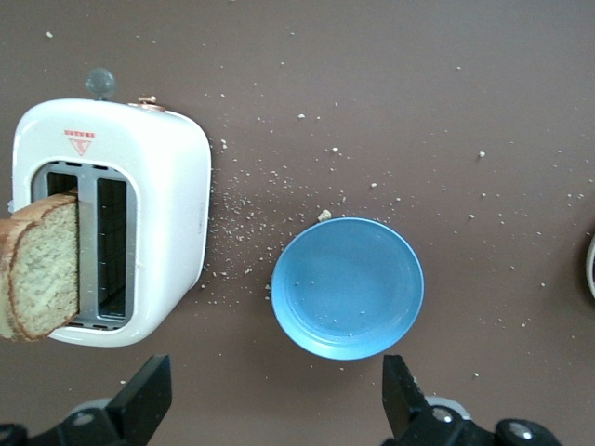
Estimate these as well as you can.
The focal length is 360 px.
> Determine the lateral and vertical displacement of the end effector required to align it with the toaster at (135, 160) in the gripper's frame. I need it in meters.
0.124 m to the left / 0.105 m up.
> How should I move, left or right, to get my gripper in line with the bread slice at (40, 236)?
Left.
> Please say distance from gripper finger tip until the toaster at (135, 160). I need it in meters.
0.212 m.
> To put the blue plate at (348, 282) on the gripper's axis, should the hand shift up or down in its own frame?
Down.
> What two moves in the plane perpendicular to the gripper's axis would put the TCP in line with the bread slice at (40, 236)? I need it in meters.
0.185 m to the left / 0.046 m up.
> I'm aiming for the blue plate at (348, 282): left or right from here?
Right.
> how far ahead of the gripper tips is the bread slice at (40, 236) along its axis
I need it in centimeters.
10.8 cm.
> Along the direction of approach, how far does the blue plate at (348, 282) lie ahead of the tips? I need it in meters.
0.317 m.
